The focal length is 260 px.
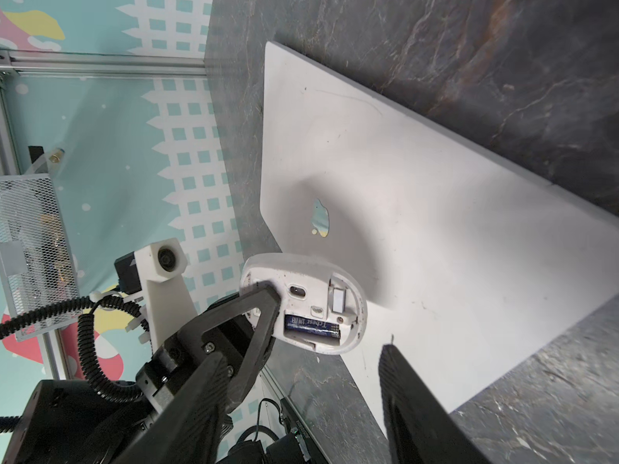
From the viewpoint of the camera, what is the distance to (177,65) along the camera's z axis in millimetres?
627

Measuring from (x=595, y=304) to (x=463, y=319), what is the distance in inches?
2.09

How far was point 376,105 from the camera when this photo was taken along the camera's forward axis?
0.523 feet

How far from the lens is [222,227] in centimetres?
69.3

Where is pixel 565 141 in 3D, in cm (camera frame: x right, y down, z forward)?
(9.5, -3.1, 10.0)

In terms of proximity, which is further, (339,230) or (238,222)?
(238,222)

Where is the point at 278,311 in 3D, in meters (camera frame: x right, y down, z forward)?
(-0.023, 0.053, 0.188)

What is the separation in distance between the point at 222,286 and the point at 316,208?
0.529 meters

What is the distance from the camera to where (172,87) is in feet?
2.126

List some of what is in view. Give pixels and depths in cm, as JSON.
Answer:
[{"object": "small whitish receiver", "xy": [338, 298], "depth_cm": 16.8}, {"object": "white mouse", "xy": [262, 277], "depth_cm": 19.0}, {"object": "blue battery", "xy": [311, 325], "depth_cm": 18.2}]

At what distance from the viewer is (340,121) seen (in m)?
0.190

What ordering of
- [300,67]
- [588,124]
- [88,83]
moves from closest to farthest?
[588,124]
[300,67]
[88,83]

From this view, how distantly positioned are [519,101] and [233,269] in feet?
2.234

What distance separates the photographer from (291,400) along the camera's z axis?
20.16 inches

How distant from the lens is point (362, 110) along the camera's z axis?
16.9cm

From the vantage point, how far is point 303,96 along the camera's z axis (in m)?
0.226

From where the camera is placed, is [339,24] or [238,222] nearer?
[339,24]

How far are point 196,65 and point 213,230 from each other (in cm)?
39.8
